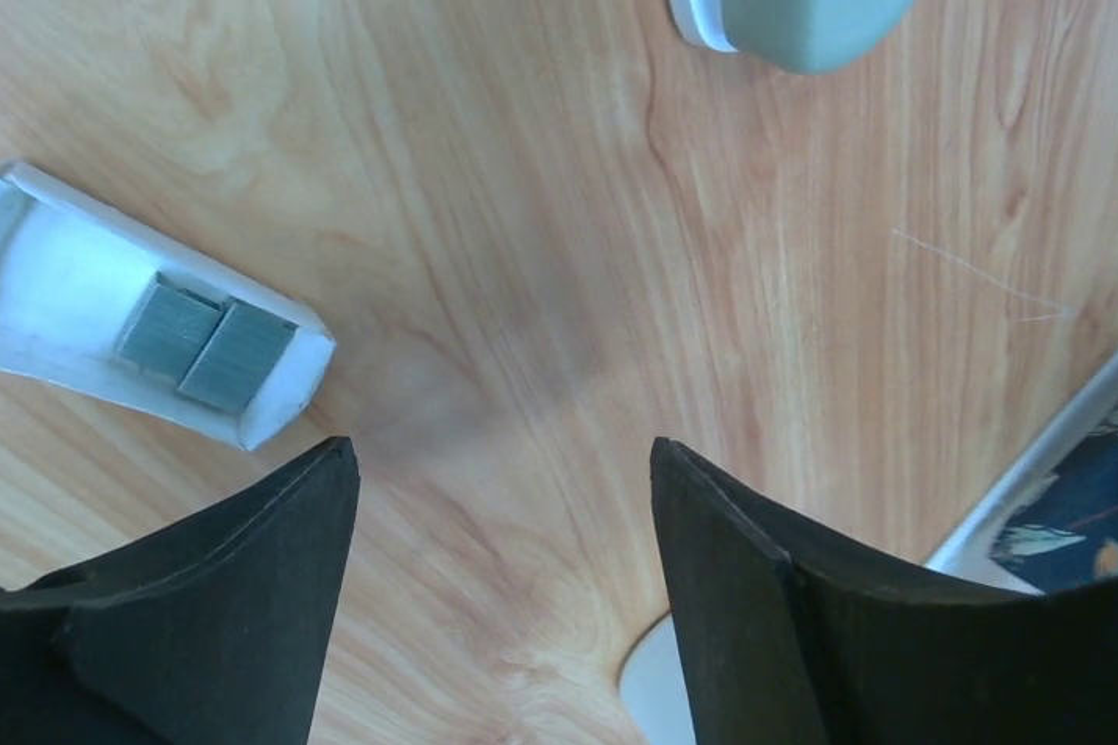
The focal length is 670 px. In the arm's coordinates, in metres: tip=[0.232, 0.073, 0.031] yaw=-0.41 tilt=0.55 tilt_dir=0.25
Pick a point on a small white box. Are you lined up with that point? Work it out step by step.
Small white box: at (44, 266)
Where the gripper would land: (446, 408)
Error right in the image ≈ -0.069 m
Error up in the image ≈ 0.052 m
Image right, in the arm's axes = (cos(yaw), sin(yaw)) = (cos(-0.41), sin(-0.41)) = (0.917, -0.399)
Image up, in the arm's axes = (-sin(yaw), cos(yaw)) = (0.399, 0.917)
Move = error right * image right + error up * image up = -0.069 * (0.917, -0.399) + 0.052 * (0.399, 0.917) = (-0.043, 0.075) m
Target = tip + move = (0.232, 0.073) + (-0.043, 0.075) = (0.189, 0.148) m
Length of the move = sqrt((-0.043)^2 + 0.075^2) = 0.086 m
Lined up (within 0.02 m)? 0.086 >= 0.02, so no
